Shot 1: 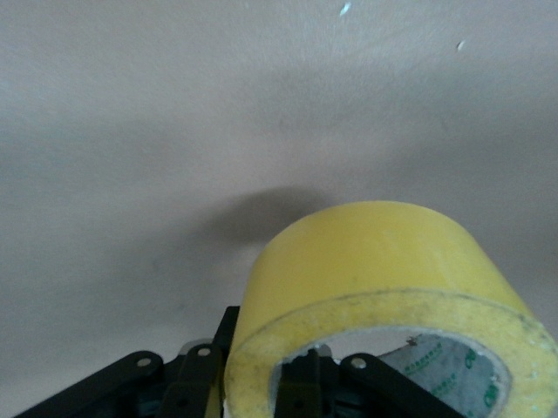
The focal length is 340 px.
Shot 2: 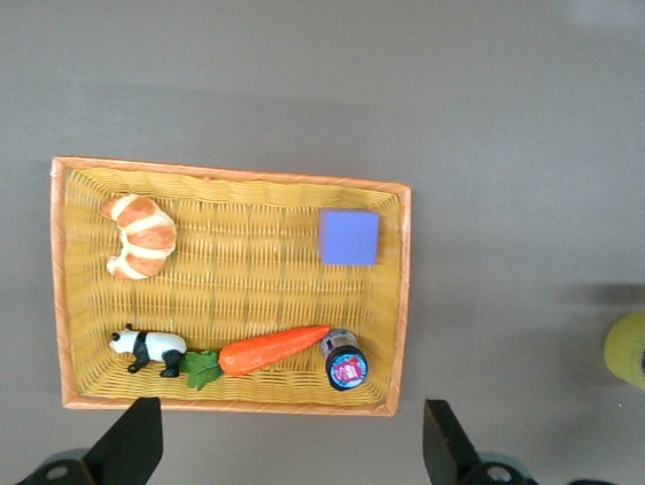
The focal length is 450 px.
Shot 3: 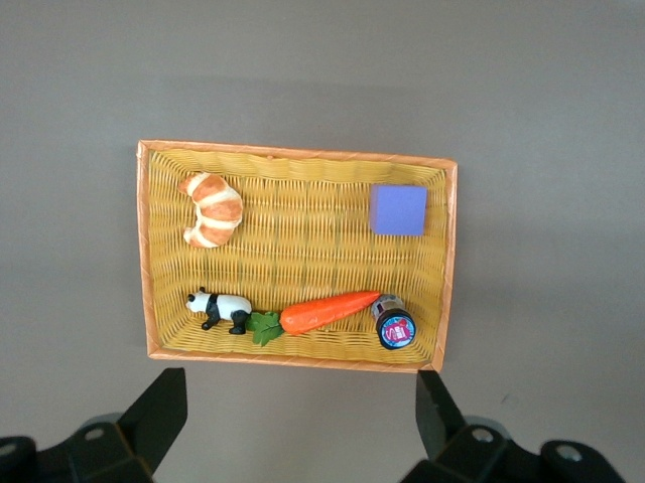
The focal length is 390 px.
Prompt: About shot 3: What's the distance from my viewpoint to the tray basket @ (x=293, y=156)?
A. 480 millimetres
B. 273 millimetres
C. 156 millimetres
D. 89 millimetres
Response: A

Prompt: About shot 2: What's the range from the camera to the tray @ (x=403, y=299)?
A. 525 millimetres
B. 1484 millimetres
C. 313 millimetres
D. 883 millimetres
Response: A

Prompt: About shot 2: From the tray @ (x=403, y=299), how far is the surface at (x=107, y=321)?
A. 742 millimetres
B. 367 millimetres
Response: B

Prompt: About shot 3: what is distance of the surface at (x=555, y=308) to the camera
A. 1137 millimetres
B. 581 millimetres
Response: B

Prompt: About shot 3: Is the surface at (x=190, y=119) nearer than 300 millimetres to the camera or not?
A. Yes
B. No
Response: B

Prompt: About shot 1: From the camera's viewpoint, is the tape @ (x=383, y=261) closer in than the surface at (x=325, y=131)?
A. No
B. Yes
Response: B

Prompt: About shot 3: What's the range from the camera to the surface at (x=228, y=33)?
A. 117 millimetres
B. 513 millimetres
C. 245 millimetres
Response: B

